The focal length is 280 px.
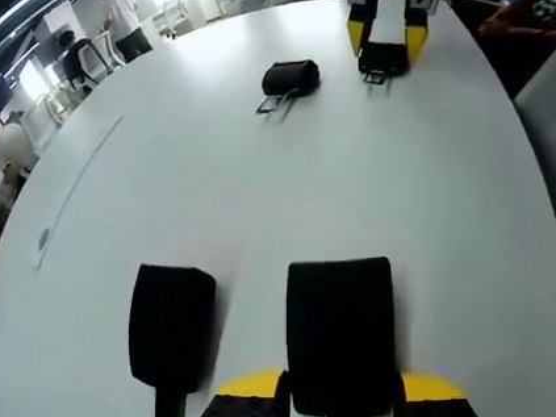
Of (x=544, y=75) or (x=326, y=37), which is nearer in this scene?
(x=544, y=75)

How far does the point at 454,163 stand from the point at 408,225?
0.068 metres

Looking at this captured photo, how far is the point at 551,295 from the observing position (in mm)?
100

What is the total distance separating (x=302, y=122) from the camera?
243 mm

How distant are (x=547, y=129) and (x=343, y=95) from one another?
198mm

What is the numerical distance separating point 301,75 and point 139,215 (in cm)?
20.4

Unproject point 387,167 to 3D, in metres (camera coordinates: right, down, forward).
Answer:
(0.078, -0.031, 0.189)

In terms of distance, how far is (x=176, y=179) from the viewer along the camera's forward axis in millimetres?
255

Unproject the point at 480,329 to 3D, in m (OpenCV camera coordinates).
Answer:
(0.108, 0.066, 0.111)

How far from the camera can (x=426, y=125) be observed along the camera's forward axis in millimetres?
202

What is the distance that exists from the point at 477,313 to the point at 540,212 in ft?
0.314

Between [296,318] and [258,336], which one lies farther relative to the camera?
[258,336]

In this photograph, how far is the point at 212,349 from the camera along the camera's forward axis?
156 millimetres

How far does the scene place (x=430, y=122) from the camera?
0.664 feet

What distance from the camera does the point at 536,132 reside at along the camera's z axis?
162 millimetres

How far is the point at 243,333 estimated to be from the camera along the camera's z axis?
0.155 metres

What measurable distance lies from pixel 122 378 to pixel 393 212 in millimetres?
237

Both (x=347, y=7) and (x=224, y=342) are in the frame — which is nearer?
(x=224, y=342)

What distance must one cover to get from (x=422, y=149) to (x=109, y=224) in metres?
0.306

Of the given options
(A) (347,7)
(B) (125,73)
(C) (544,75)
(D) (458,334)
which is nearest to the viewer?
(D) (458,334)

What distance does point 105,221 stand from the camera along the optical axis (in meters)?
0.264

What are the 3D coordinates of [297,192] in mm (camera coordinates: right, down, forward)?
(14, -11, 200)

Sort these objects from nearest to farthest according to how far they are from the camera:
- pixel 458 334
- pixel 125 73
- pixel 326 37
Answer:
1. pixel 458 334
2. pixel 326 37
3. pixel 125 73
